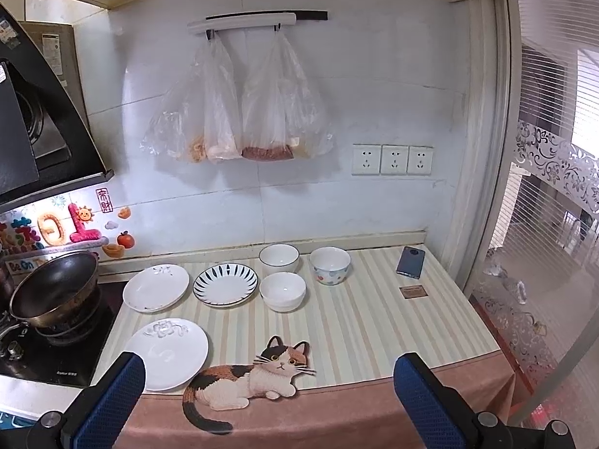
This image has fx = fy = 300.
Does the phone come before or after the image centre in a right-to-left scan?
before

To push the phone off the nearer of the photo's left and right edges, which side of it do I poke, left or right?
left

